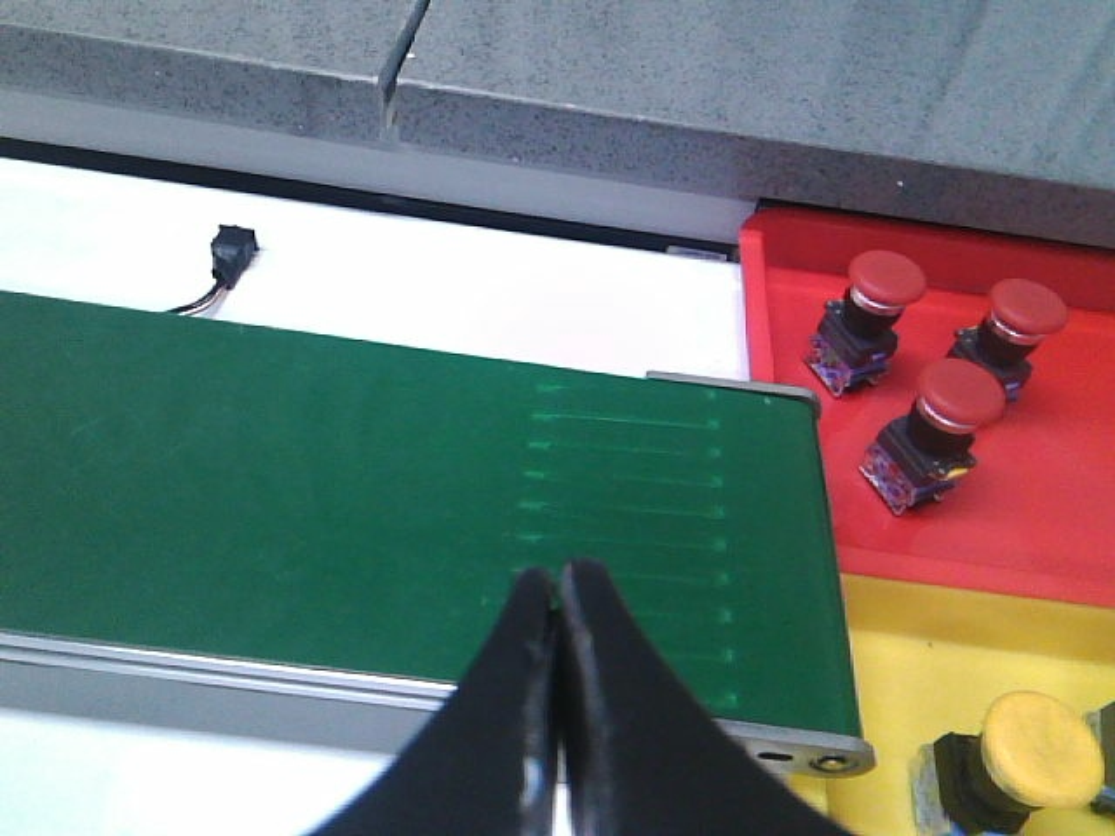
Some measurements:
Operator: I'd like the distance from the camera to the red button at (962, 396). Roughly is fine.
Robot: 38 cm or so.
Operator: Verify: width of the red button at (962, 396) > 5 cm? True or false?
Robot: false
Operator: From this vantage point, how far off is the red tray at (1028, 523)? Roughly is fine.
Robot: It's 43 cm away.
